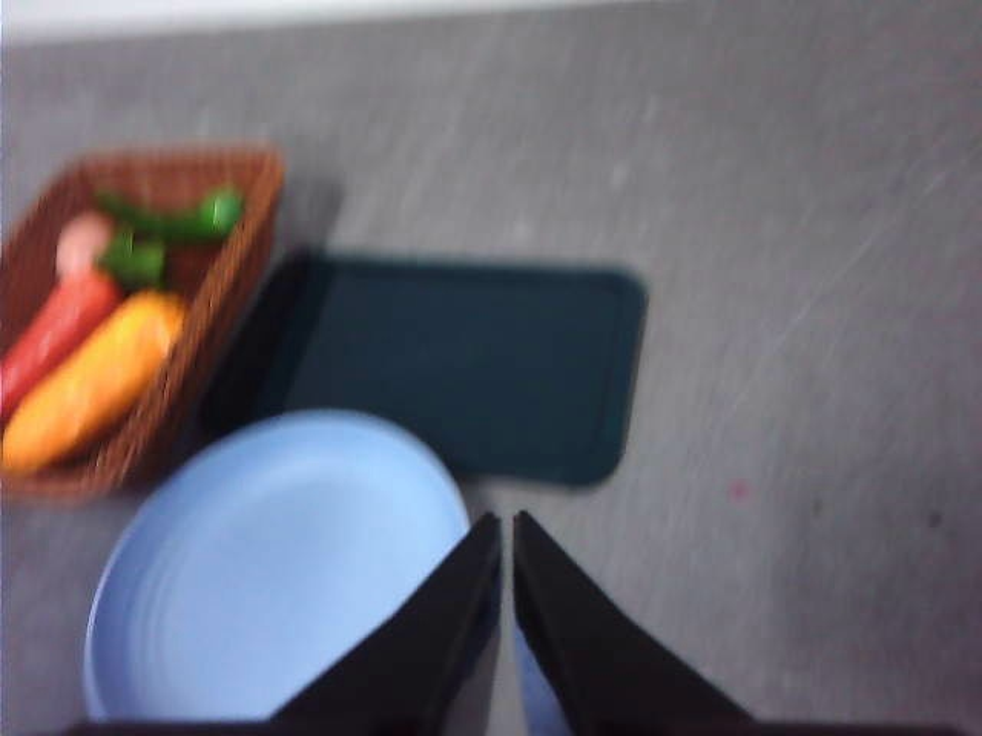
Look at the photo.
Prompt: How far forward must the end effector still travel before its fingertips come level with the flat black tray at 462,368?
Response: 29.5 cm

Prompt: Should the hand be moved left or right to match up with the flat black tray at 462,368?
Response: left

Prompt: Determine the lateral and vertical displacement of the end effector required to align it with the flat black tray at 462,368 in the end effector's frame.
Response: left by 2.6 cm and down by 8.5 cm

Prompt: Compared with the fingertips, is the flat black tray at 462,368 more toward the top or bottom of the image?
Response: top

